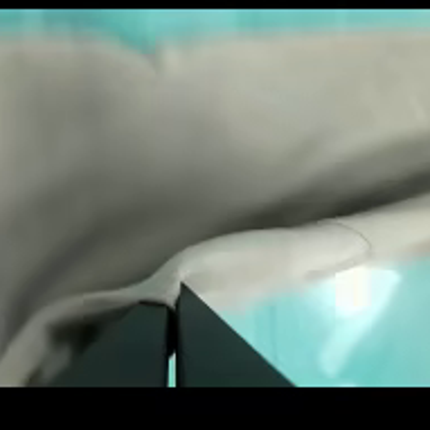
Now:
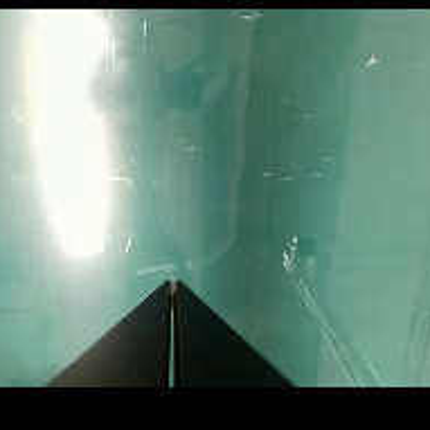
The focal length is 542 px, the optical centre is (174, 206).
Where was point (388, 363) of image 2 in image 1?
out of view
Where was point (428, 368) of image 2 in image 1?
out of view
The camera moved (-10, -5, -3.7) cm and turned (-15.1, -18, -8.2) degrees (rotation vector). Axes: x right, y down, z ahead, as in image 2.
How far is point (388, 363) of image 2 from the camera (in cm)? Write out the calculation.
Same point in image 1: out of view, so can't triangulate
Depth by eye ≈ 40.6 cm
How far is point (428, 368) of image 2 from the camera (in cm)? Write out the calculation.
Same point in image 1: out of view, so can't triangulate
Depth by eye ≈ 40.9 cm
